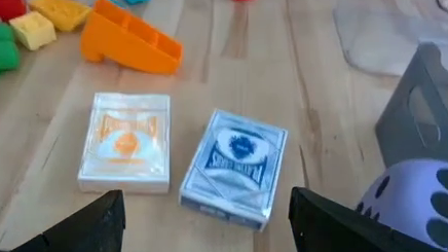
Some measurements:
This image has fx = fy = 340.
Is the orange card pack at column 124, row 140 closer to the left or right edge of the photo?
left
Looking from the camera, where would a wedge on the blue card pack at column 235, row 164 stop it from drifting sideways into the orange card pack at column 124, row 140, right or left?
left
